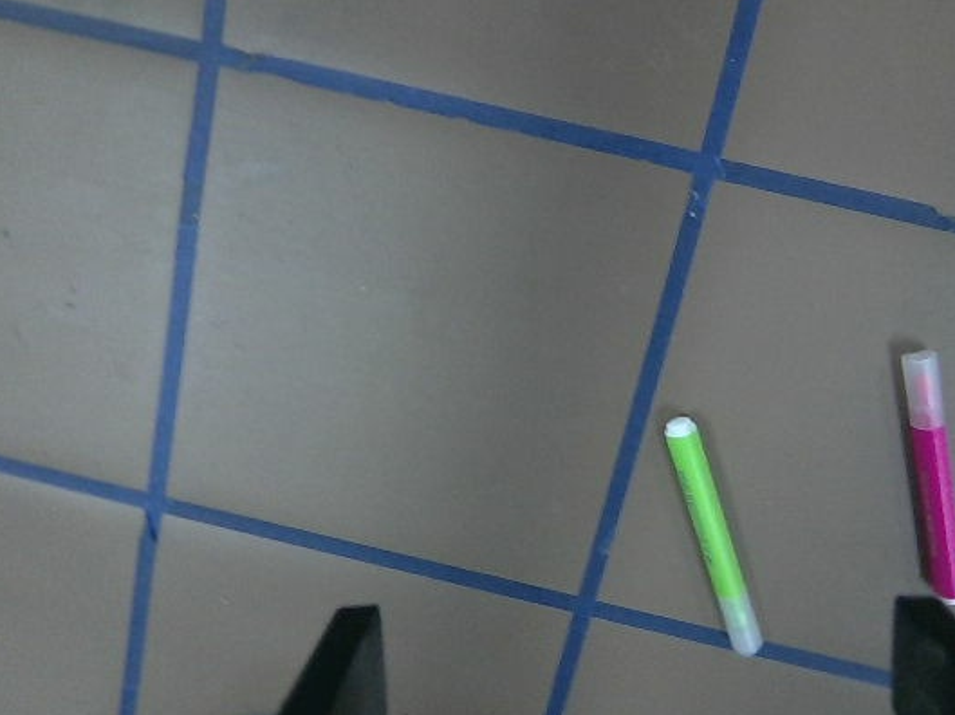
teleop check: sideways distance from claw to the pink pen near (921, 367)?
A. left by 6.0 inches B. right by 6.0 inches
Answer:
B
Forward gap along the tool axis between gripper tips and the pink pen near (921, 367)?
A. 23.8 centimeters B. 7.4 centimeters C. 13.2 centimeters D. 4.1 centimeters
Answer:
A
